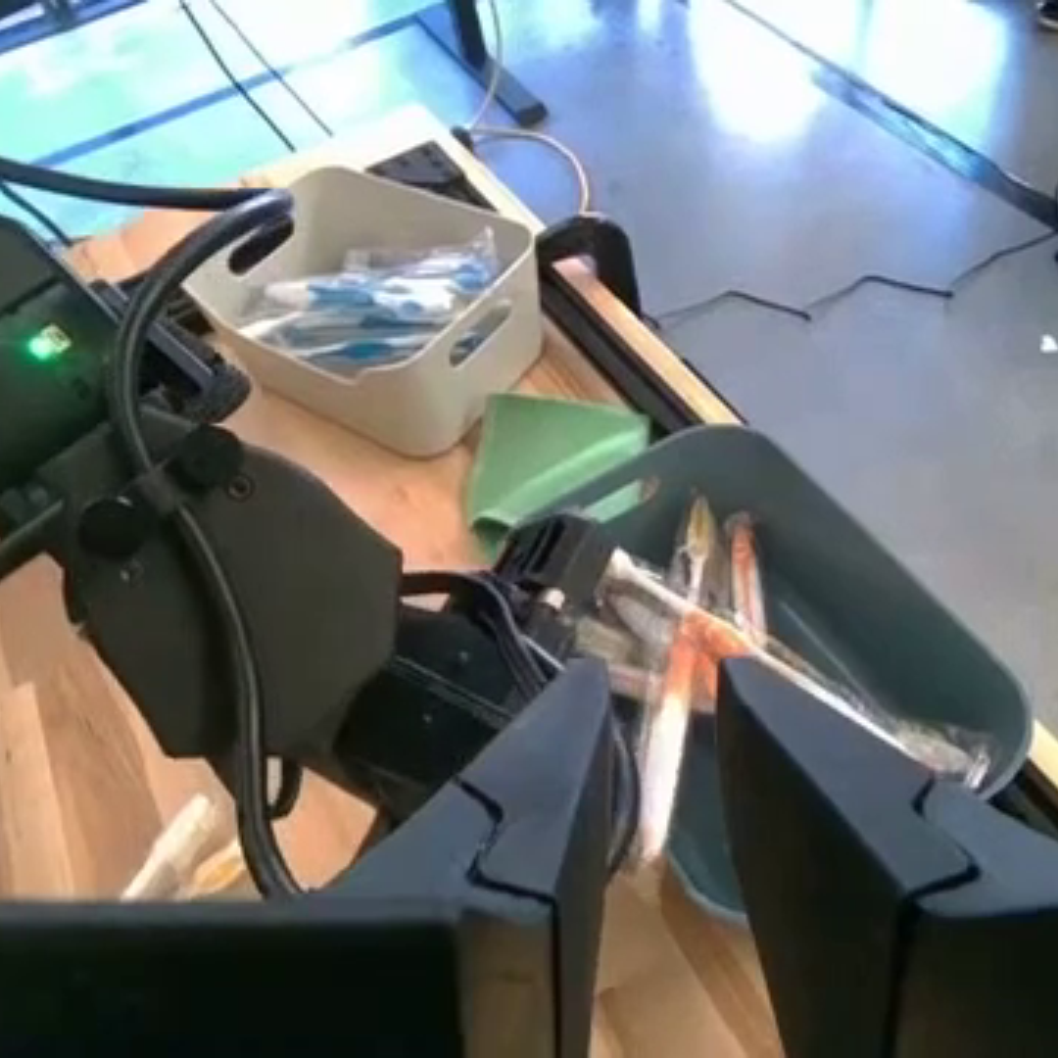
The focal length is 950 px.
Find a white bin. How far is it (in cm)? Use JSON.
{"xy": [412, 401], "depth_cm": 52.1}
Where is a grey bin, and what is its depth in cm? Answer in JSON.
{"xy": [850, 606], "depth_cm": 41.6}
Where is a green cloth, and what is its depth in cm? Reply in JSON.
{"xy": [556, 442], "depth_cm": 53.6}
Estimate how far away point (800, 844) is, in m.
0.08
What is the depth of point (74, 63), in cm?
299.1
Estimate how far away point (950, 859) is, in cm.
6.1
